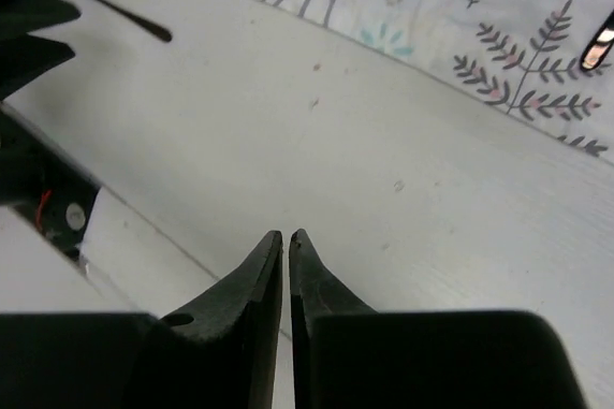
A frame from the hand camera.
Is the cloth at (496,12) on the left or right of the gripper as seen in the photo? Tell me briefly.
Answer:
In this image, the cloth at (496,12) sits on the gripper's right.
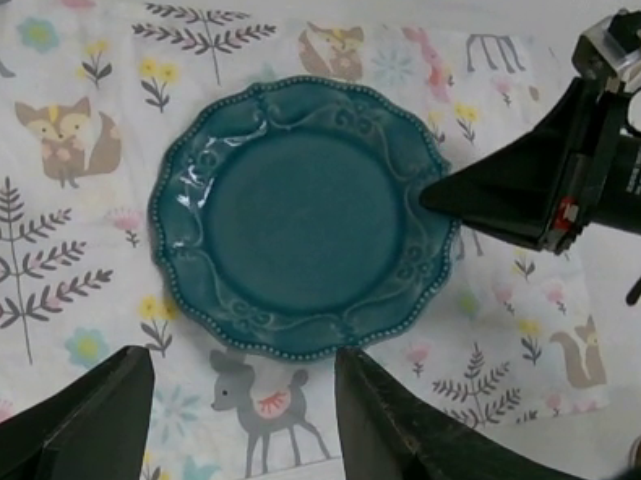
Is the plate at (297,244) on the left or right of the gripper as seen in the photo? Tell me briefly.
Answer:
In this image, the plate at (297,244) sits on the gripper's right.
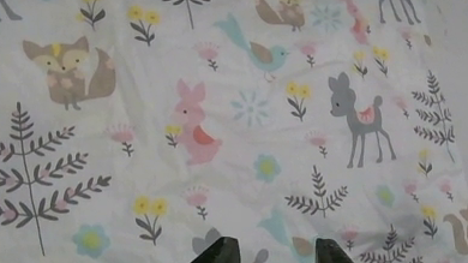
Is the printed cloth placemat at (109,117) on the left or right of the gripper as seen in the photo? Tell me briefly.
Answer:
In this image, the printed cloth placemat at (109,117) sits on the gripper's left.
